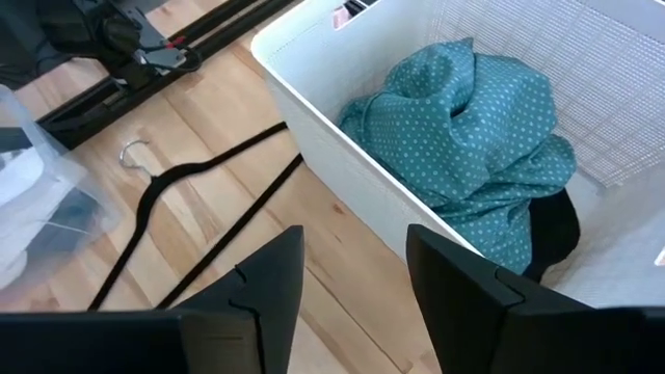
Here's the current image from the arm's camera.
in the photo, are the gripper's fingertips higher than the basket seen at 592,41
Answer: no
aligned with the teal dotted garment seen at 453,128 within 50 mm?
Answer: no
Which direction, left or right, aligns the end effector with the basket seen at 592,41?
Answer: right
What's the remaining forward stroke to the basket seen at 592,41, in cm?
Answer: 28.2 cm
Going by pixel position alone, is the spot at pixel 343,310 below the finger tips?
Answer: yes
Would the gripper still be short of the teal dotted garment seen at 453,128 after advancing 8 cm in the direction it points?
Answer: yes
